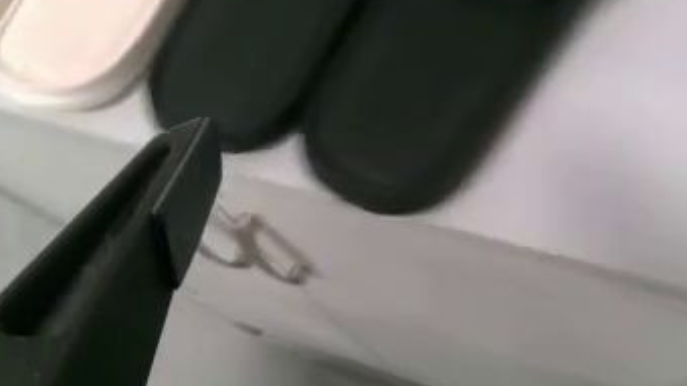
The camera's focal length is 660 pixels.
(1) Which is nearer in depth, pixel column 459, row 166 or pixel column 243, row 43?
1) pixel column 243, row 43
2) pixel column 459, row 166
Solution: 2)
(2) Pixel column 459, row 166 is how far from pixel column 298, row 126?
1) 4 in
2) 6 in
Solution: 1)
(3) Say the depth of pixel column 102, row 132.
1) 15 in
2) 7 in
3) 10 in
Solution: 1)
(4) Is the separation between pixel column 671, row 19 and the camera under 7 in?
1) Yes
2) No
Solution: 2)
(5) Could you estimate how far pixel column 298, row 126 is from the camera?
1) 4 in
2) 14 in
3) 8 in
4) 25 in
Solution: 2)
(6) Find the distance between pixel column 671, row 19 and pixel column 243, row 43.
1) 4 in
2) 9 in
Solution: 2)
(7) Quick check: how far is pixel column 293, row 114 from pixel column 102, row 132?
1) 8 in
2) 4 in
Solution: 2)
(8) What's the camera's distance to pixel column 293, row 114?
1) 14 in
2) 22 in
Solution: 1)
